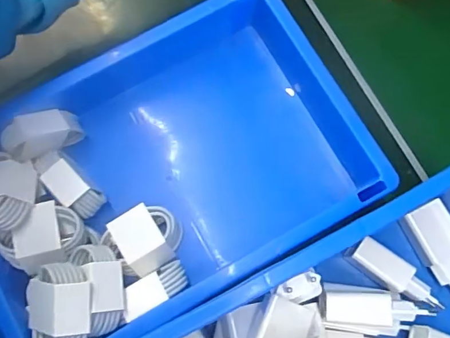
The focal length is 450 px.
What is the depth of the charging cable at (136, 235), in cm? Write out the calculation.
Endpoints: (116, 256), (175, 218)
Physical size ≈ 5.8 cm
Size in pixels = √((175 - 116)² + (256 - 218)²) = 70 px
Distance = focal length × physical size / size in pixels = 450 × 5.8 / 70 = 37.3 cm
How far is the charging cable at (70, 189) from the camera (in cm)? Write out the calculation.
Endpoints: (41, 155), (95, 214)
Physical size ≈ 6.7 cm
Size in pixels = √((95 - 41)² + (214 - 155)²) = 80 px
Distance = focal length × physical size / size in pixels = 450 × 6.7 / 80 = 37.7 cm
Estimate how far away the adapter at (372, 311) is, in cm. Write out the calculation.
Endpoints: (326, 310), (432, 314)
Physical size ≈ 8.0 cm
Size in pixels = √((432 - 326)² + (314 - 310)²) = 106 px
Distance = focal length × physical size / size in pixels = 450 × 8.0 / 106 = 34.0 cm
